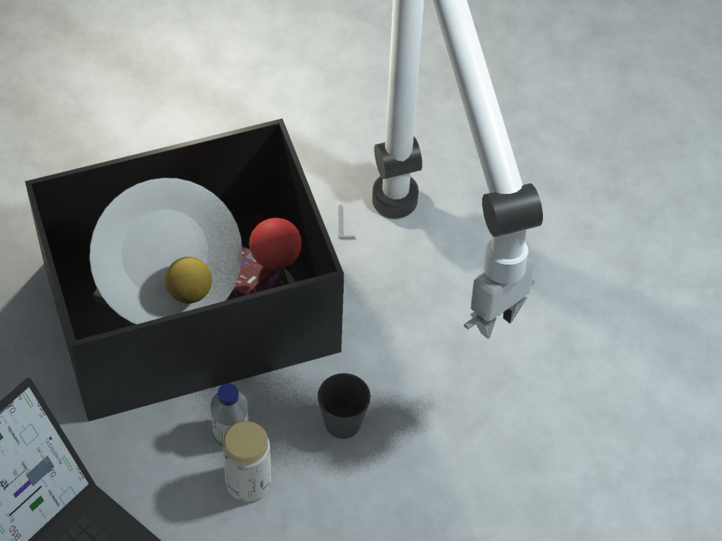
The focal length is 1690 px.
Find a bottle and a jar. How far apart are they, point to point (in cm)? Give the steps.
Bottle: at (227, 410), depth ≈ 243.1 cm
Jar: at (247, 460), depth ≈ 235.7 cm
Difference in the image plane ≈ 7.2 cm
Depth difference = 243.1 - 235.7 = 7.4 cm
Straight-line distance = sqrt(difference in the image plane^2 + depth difference^2) = sqrt(7.2^2 + 7.4^2) = 10.3 cm
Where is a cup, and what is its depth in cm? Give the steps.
Pixel: (344, 404)
Opposite edges: (337, 374), (354, 434)
Size in the image = sqrt((354 - 337)^2 + (434 - 374)^2) = 62 px
Actual size ≈ 9.3 cm
Distance from the camera = focal length * actual size / size in the image = 1690 * 9.3 / 62 = 253.5 cm
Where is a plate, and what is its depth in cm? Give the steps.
Pixel: (159, 240)
Opposite edges: (91, 266), (237, 227)
Size in the image = sqrt((237 - 91)^2 + (266 - 227)^2) = 151 px
Actual size ≈ 22.2 cm
Distance from the camera = focal length * actual size / size in the image = 1690 * 22.2 / 151 = 248.5 cm
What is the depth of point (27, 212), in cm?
274.0
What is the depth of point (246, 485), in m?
2.414
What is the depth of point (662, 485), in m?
2.499
